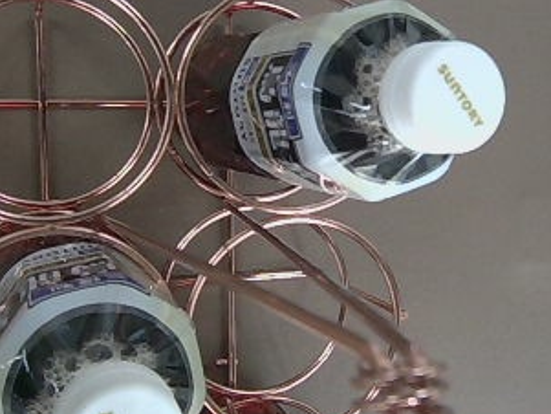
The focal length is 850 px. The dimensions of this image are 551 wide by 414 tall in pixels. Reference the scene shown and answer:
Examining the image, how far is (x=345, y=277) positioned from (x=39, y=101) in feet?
0.573

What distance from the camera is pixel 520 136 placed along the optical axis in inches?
18.55

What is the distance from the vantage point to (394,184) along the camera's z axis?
25.9 centimetres

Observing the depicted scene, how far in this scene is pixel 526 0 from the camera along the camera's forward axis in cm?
46.5

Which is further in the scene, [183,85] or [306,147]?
[183,85]

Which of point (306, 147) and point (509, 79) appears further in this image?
point (509, 79)

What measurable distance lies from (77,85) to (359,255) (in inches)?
6.60

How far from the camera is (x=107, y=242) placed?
31.1 centimetres

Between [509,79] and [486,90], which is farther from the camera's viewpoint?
[509,79]

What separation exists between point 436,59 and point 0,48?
0.244 meters

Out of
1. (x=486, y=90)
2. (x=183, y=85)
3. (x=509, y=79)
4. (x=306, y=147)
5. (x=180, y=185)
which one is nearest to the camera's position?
(x=486, y=90)

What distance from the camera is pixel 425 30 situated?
0.837 feet

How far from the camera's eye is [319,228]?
17.37 inches

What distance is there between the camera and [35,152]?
403mm

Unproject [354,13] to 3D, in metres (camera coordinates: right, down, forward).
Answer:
(0.024, -0.058, 0.255)

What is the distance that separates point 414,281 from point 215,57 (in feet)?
0.599

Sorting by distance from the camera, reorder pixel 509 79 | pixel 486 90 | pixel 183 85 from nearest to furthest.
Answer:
pixel 486 90 < pixel 183 85 < pixel 509 79

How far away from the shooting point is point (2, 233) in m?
0.357

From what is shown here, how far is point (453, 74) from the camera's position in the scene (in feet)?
0.721

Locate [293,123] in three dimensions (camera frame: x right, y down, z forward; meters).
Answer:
(0.006, -0.026, 0.262)

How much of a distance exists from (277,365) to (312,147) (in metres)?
0.212

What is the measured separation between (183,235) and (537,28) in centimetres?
22.7

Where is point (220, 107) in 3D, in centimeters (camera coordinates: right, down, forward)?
(-2.1, -3.8, 32.6)
